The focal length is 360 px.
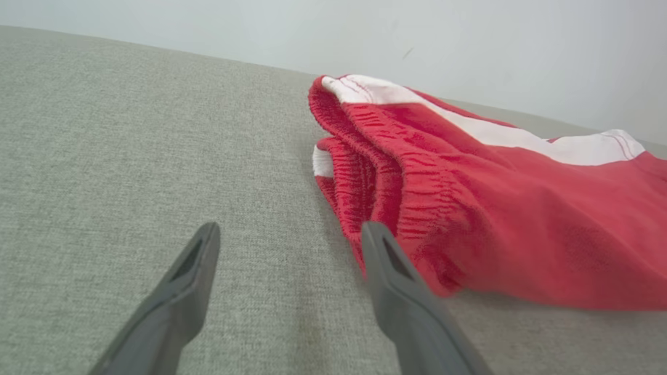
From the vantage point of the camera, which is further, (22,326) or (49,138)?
(49,138)

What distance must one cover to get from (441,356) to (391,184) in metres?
0.093

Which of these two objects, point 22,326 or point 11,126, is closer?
point 22,326

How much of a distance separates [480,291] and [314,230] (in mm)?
87

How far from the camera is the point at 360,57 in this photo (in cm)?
56.5

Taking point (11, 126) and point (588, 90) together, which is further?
point (588, 90)

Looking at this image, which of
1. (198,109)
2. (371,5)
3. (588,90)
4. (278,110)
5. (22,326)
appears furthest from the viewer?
(588,90)

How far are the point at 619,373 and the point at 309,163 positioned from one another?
190mm

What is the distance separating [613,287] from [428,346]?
0.155 meters

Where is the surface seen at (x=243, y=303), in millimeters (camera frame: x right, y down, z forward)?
(-36, 48, 138)

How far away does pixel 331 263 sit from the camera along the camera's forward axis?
167 millimetres

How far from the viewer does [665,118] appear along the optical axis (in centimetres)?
73.1

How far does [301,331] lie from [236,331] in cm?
2.6

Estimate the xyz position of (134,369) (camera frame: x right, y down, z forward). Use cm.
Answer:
(-3.7, 3.4, 5.8)

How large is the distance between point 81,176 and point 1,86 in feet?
0.388

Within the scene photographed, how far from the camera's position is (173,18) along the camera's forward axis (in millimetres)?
482

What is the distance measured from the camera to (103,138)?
19.0 cm

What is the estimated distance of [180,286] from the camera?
0.249 ft

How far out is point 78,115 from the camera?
7.94 inches

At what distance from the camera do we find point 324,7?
518 millimetres

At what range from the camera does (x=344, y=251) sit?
175 mm

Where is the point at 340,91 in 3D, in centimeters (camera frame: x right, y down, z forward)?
(0.3, -4.7, 18.1)

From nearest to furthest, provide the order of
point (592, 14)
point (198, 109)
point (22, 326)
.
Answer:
1. point (22, 326)
2. point (198, 109)
3. point (592, 14)
